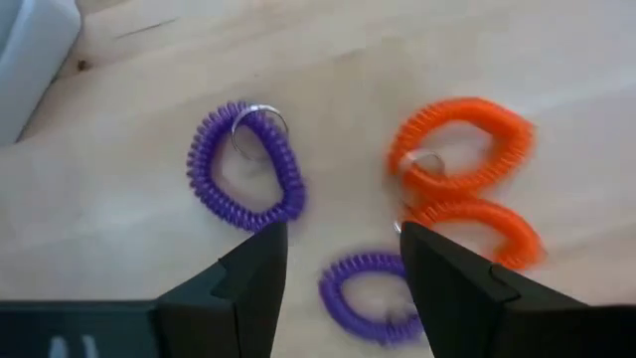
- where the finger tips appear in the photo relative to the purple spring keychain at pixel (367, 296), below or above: above
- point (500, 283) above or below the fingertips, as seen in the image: below
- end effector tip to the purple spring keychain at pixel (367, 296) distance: 6 cm
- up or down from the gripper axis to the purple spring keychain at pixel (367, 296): down
